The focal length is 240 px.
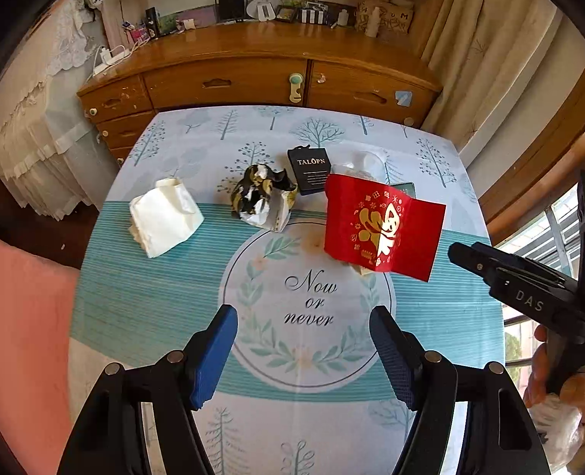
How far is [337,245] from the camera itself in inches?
10.05

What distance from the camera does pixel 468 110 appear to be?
36.9 cm

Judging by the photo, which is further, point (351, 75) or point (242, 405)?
point (351, 75)

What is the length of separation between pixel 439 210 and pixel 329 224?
0.422 feet

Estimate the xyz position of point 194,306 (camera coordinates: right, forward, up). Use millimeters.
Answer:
(-114, 248, -79)

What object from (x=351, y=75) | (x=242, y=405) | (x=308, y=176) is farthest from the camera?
(x=351, y=75)

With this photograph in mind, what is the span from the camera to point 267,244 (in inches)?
11.27

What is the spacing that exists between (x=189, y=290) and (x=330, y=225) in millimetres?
182

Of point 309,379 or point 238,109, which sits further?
point 238,109

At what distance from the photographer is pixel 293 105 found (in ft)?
1.928

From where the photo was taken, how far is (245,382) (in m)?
0.213

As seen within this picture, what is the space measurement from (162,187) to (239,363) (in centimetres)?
21.8

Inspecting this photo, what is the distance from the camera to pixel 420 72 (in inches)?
17.94

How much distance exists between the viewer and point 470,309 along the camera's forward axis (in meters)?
0.252

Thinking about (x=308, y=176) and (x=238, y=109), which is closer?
(x=308, y=176)

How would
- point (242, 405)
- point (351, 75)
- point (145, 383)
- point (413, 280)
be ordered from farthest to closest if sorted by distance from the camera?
point (351, 75) > point (413, 280) > point (242, 405) > point (145, 383)

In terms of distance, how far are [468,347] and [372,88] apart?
0.599m

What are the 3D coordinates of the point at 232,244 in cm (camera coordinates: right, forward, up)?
(-7.3, 28.5, -0.8)

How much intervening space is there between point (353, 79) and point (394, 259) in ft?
1.602

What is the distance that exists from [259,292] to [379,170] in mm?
262

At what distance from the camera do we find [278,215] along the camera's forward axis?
0.284 meters

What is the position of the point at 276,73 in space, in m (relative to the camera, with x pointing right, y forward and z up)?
(-0.044, 0.500, 0.423)

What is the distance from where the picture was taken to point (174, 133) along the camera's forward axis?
0.383 meters
